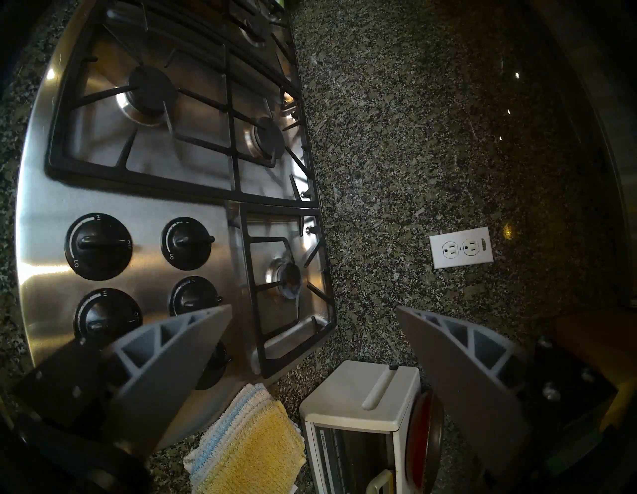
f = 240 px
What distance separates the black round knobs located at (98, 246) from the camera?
Around 20.8 cm

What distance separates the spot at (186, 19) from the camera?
Around 30.6 cm

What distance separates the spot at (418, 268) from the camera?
Around 50.8 cm

